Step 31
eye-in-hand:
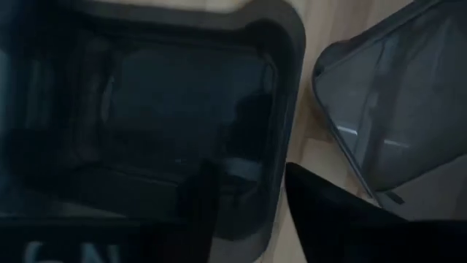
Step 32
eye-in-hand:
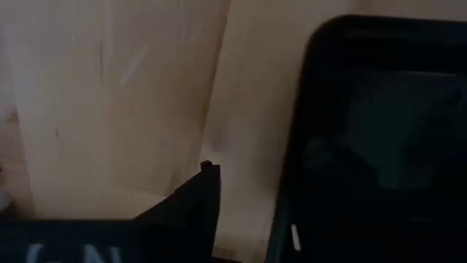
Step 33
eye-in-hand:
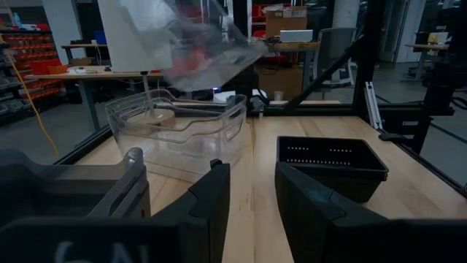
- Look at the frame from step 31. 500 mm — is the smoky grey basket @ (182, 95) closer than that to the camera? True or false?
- True
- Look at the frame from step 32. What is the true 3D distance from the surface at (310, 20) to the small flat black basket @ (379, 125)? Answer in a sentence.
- The 3D distance between the surface at (310, 20) and the small flat black basket @ (379, 125) comes to 55 mm.
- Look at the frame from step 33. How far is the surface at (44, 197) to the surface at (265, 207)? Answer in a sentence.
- The surface at (265, 207) lies at a distance from the surface at (44, 197) of about 309 mm.
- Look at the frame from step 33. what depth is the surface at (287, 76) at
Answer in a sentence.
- Relative to the camera, the surface at (287, 76) sits at a depth of 2390 mm.
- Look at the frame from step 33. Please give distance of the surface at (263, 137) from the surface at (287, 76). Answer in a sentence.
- The segment joining the surface at (263, 137) and the surface at (287, 76) has a length of 1920 mm.
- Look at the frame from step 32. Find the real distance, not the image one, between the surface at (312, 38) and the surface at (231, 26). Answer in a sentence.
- The distance separating the surface at (312, 38) and the surface at (231, 26) is roughly 33 mm.
